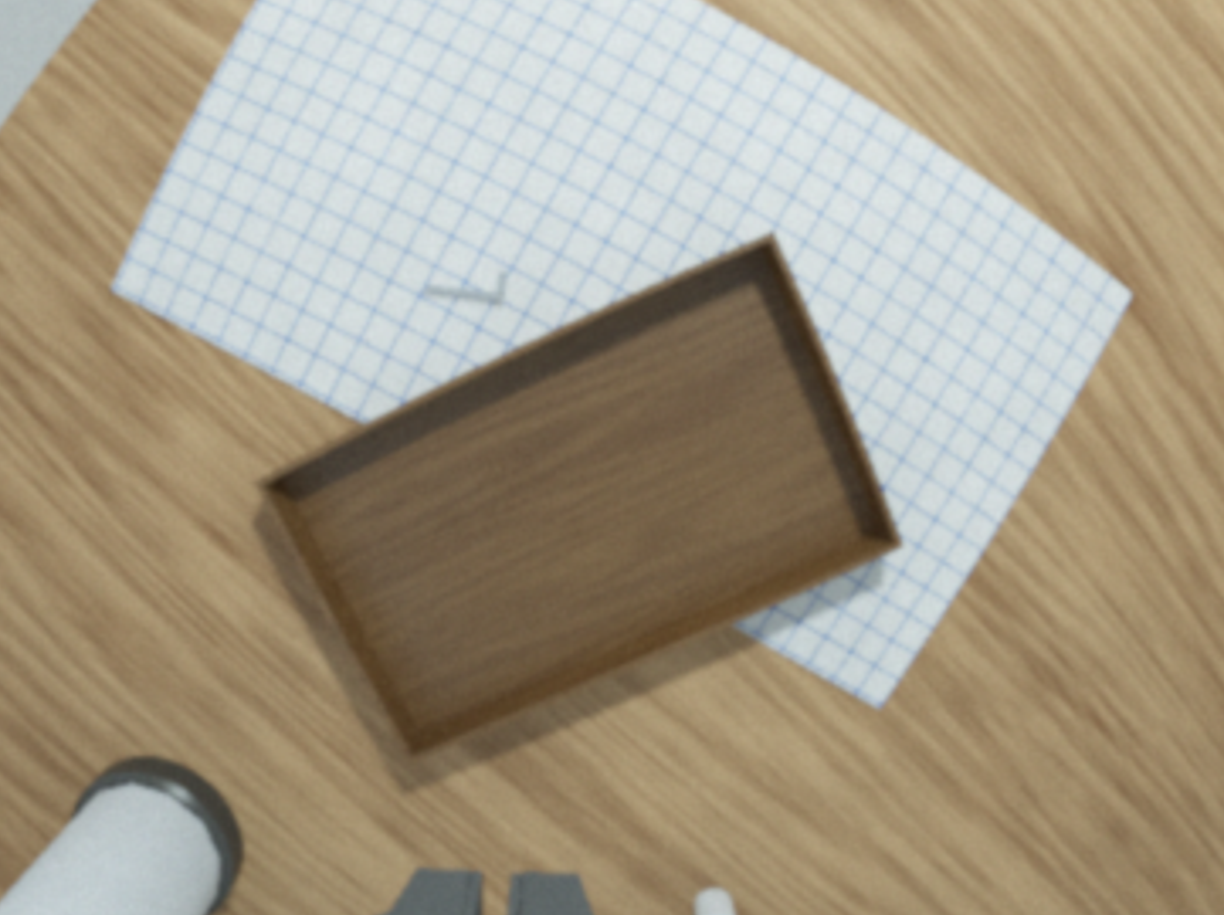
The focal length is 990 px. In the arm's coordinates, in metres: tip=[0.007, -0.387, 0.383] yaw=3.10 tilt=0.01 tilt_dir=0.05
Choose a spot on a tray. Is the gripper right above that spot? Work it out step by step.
Tray: pixel (588, 499)
Spot straight below the gripper: (559, 499)
Offset right in the image ≈ 0.012 m
Offset up in the image ≈ 0.000 m
Image right, in the arm's axes = (cos(yaw), sin(yaw)) = (cos(3.10), sin(3.10)) = (-0.999, 0.042)
Image up, in the arm's axes = (-sin(yaw), cos(yaw)) = (-0.042, -0.999)
Move = offset right × image right + offset up × image up = 0.012 × (-0.999, 0.042) + 0.000 × (-0.042, -0.999) = (-0.012, 0.001) m
New position = tip + move = (0.007, -0.387) + (-0.012, 0.001) = (-0.005, -0.386) m
Length of the move = √((-0.012)² + 0.001²) = 0.012 m
Lined up (within 0.02 m)? 0.012 < 0.02, so yes
